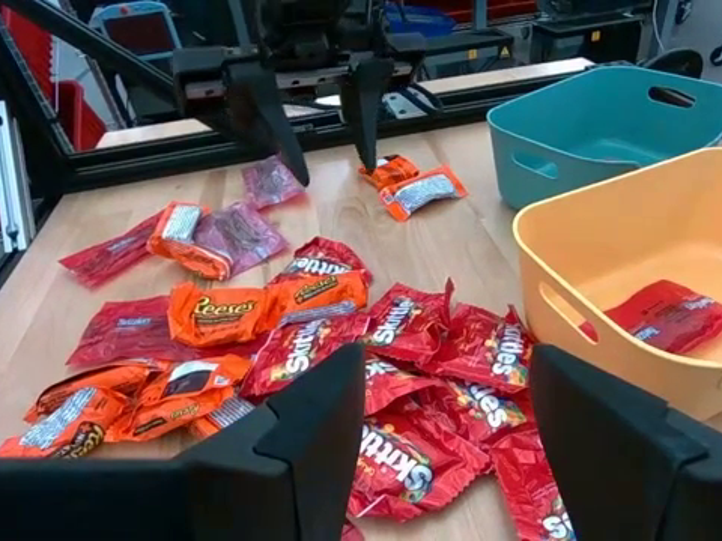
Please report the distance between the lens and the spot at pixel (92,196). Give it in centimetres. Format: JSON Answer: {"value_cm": 57.3}
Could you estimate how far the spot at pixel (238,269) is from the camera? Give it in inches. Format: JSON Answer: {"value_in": 16.4}
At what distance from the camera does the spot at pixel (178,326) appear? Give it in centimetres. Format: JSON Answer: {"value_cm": 33.8}
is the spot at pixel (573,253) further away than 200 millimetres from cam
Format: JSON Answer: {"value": true}
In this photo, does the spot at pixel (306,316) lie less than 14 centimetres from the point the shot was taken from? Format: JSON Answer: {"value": false}
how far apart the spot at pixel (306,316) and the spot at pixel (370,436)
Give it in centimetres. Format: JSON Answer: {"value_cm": 11.2}
